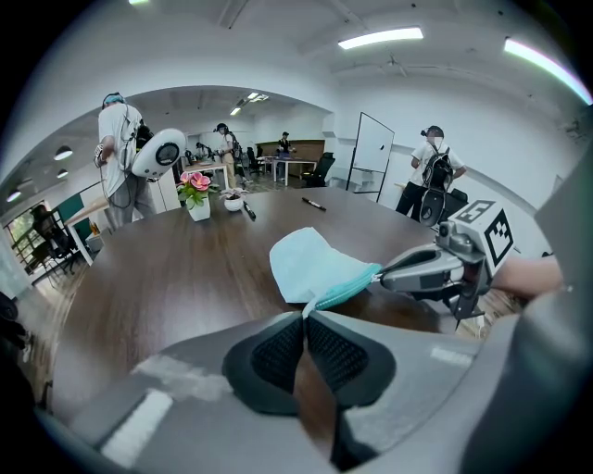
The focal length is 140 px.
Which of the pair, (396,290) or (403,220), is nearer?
(396,290)

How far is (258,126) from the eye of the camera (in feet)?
14.425

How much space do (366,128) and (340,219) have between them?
2210 millimetres

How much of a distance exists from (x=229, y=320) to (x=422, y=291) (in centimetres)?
25.2

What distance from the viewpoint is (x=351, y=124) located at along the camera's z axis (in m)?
2.490

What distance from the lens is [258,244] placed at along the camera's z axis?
307 mm

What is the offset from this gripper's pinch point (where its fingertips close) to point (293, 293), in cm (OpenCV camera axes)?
(-1.8, 1.9, 8.1)

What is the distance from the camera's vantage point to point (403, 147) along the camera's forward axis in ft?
6.564

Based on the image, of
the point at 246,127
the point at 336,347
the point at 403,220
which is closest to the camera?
the point at 336,347

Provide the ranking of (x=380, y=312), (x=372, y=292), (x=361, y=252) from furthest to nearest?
(x=361, y=252) > (x=372, y=292) > (x=380, y=312)

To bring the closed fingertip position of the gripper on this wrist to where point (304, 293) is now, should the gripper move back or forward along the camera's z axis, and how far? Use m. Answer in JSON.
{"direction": "forward", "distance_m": 0.073}

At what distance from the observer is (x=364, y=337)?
6.2 cm

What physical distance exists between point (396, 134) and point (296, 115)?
3019 mm

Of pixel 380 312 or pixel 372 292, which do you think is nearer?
pixel 380 312

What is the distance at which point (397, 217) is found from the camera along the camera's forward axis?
549 millimetres

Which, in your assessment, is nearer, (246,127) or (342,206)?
(342,206)

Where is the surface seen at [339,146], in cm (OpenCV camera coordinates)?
(93.7, -229.4, 292.0)

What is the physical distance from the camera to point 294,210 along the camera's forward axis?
48.6cm

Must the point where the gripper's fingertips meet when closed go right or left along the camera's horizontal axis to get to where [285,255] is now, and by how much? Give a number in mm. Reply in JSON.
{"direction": "left", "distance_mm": 29}

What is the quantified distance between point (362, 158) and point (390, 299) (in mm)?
2413

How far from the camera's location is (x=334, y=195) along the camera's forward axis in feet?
2.284

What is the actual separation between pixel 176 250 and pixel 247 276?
203 mm

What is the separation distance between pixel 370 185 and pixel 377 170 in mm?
434

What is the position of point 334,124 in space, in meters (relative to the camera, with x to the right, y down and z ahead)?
(0.787, -2.773, 2.679)

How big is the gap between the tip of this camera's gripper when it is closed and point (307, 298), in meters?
0.072

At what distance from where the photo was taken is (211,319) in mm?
158

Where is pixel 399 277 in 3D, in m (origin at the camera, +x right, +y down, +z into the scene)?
(0.123, 0.044, 0.150)
